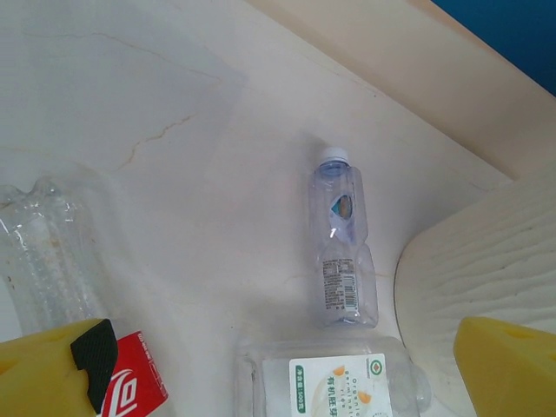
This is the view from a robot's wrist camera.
TCP lateral offset to the white cap at (x=331, y=154) ... Right: 5.2 centimetres.
the white-label bottle at (x=346, y=291) L-R distance from jaws ... Right: 5.3 centimetres.
forward end effector travel left to the white cap at (x=331, y=154) ... 27.8 centimetres.
TCP approach distance the white-label bottle at (x=346, y=291) ... 15.4 centimetres.
